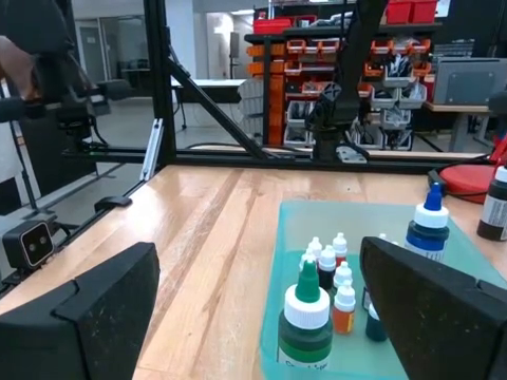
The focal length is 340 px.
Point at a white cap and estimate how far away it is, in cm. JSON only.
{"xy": [307, 316], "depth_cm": 20.8}
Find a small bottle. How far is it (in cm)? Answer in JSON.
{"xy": [505, 191], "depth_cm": 42.3}
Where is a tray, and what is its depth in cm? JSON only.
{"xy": [364, 359], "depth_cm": 27.9}
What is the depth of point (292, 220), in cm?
41.4
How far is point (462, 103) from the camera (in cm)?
190.1
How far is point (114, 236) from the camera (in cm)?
48.6
